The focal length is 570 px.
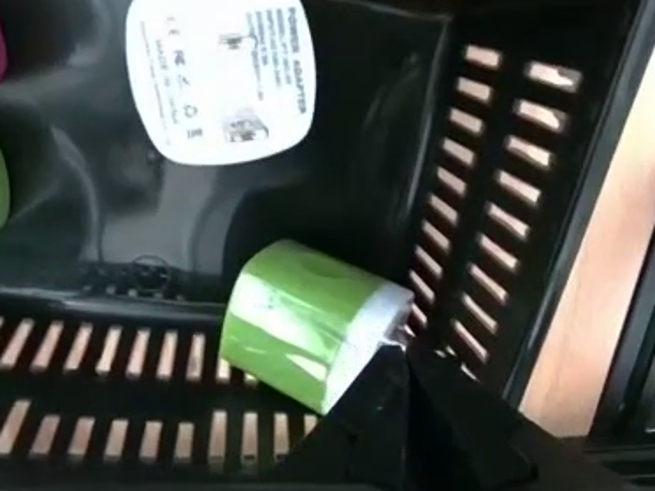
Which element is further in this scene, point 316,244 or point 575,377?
point 575,377

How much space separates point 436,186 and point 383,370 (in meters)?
0.06

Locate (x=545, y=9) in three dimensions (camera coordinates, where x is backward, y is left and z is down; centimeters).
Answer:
(-9.3, -3.6, -3.8)

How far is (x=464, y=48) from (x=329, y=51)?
0.03m

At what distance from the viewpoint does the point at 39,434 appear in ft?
0.37

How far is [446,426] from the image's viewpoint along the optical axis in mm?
73

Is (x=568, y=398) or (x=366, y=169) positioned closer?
(x=366, y=169)

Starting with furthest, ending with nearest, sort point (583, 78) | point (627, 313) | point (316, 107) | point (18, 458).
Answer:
point (627, 313) → point (316, 107) → point (18, 458) → point (583, 78)

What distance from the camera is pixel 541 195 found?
94 millimetres

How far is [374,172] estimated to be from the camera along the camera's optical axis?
0.14m

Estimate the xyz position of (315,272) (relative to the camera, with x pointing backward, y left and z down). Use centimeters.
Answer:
(-12.5, 0.3, 0.6)

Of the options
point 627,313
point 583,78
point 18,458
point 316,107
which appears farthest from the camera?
point 627,313

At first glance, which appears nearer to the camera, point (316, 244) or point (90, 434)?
point (90, 434)

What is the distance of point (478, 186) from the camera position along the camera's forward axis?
11.4 centimetres

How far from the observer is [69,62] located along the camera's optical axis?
12.0cm

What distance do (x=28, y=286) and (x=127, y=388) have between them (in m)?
0.04

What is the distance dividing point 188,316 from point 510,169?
87 millimetres

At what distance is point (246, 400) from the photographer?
13.1 centimetres

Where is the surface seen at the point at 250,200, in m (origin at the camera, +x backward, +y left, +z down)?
(-0.136, 0.018, -0.010)

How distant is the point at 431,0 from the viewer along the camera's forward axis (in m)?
0.12

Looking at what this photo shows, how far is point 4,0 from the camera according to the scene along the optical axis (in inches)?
4.48

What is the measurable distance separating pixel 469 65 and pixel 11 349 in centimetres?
11.7

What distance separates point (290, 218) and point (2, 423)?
0.07 m
